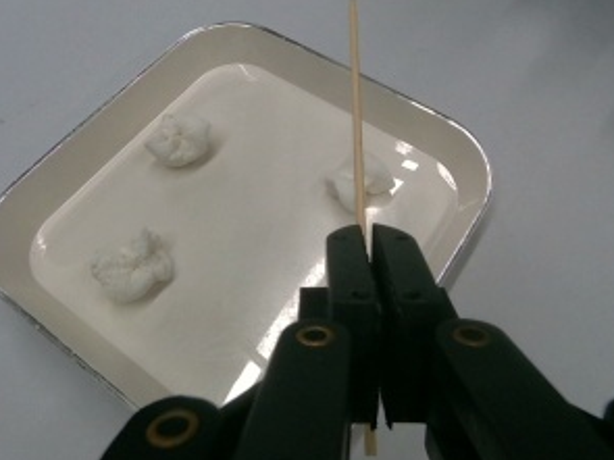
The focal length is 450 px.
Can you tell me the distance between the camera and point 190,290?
6.63 inches

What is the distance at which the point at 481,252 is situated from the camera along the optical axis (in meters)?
0.174

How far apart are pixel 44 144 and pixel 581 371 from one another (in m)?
0.235

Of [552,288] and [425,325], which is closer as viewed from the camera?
[425,325]

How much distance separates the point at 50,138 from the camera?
206 millimetres

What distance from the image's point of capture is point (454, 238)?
6.47 inches

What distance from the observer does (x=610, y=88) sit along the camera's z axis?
8.20 inches

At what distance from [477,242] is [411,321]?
0.112 meters

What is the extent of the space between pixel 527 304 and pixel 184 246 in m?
0.131

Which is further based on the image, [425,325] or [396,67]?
[396,67]

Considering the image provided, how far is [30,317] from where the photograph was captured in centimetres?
14.8

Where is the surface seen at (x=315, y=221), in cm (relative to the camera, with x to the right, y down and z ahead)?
(0.3, -0.3, 18.0)

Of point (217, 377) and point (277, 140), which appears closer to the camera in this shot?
point (217, 377)

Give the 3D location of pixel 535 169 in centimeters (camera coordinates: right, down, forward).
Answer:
(9.8, -2.6, 19.0)

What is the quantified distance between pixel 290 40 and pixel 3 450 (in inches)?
7.42

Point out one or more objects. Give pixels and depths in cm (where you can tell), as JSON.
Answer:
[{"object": "tray", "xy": [13, 200], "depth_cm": 17.2}, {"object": "skewer", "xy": [356, 113]}]

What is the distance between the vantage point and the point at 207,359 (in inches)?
6.20

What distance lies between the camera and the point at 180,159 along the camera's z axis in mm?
185
